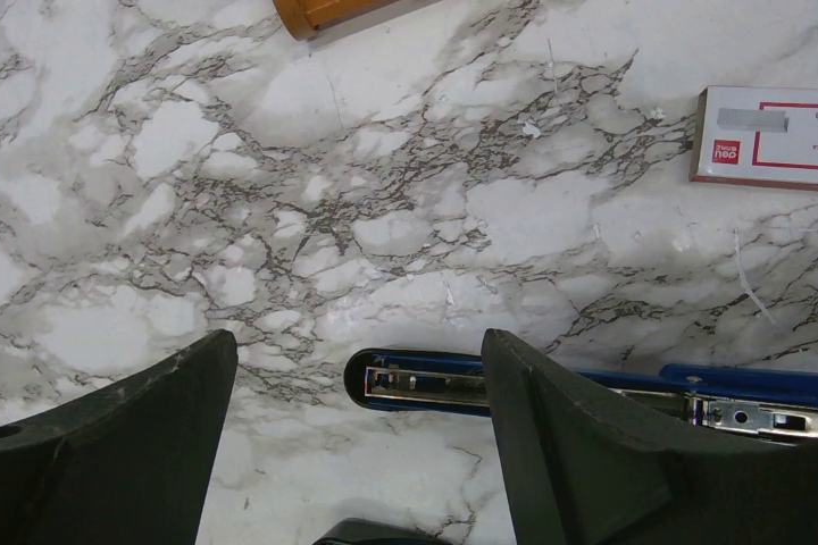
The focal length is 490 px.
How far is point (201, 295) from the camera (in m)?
0.275
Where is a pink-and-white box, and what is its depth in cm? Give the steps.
Location: (776, 135)
Opposite edges: (776, 186), (780, 88)
Apparent span = √((780 - 776)² + (186 - 88)²) = 98 px
Actual span ≈ 4.1 cm
Depth = focal length · actual span / apparent span = 490 · 4.1 / 98 = 20.5 cm
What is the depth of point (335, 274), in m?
0.256
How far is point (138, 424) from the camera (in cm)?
8.7
